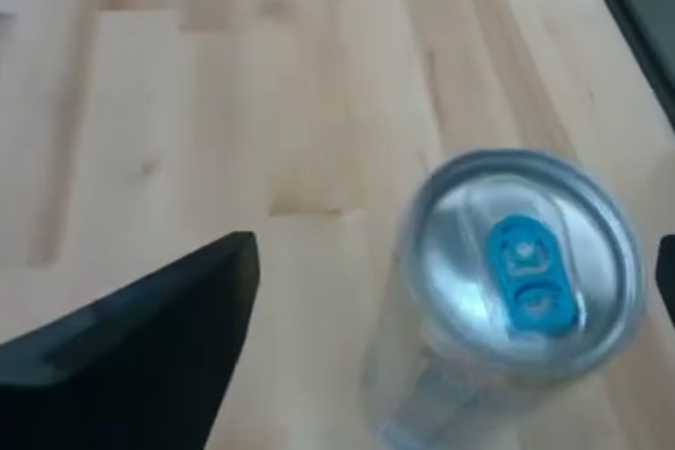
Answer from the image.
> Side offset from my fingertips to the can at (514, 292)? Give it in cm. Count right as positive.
1.1
